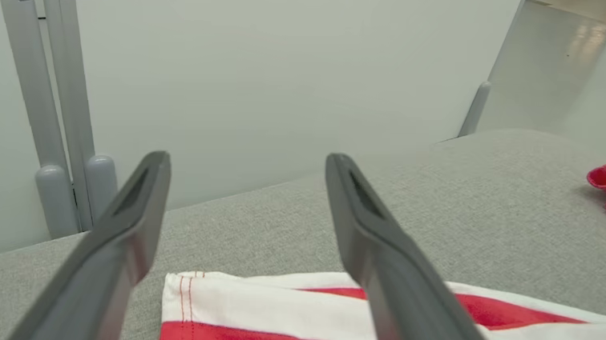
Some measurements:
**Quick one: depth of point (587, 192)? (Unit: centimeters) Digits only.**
43

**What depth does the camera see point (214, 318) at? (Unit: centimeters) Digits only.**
21

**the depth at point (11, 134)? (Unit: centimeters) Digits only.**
45

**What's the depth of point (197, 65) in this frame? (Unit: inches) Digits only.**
22

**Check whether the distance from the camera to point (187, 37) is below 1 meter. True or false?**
True.

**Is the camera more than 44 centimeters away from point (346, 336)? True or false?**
False.

